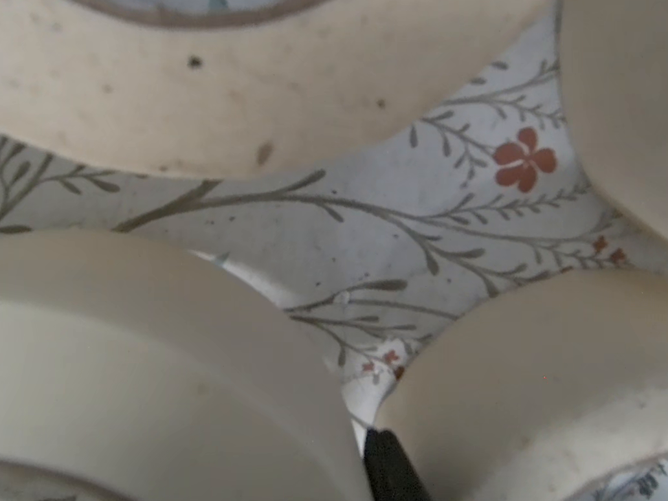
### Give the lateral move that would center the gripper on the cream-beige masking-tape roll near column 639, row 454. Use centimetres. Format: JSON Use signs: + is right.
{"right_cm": 6.3}

